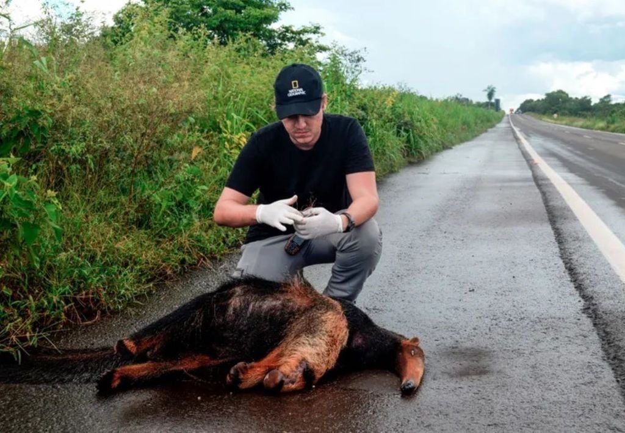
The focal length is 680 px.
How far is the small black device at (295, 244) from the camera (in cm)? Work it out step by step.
Edge pixels: (300, 237), (287, 254)
Physical size ≈ 12.1 cm
Size in the image = √((300 − 287)² + (254 − 237)²) = 21 px
Depth = focal length × physical size / size in the image = 680 × 12.1 / 21 = 391.8 cm
